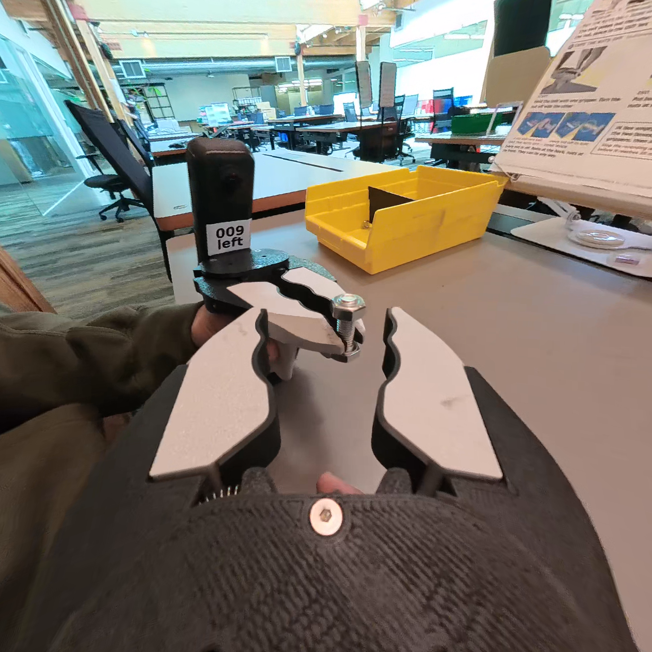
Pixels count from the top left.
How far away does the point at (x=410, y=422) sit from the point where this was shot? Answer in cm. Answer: About 7.2 centimeters.
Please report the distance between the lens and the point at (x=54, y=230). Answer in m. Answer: About 3.391 meters.
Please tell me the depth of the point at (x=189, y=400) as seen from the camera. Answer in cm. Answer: About 7.8 centimeters.
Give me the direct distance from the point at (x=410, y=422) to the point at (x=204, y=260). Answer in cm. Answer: About 20.8 centimeters.
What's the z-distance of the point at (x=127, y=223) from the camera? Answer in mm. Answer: About 3368 millimeters.
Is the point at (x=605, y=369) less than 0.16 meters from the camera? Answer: No.
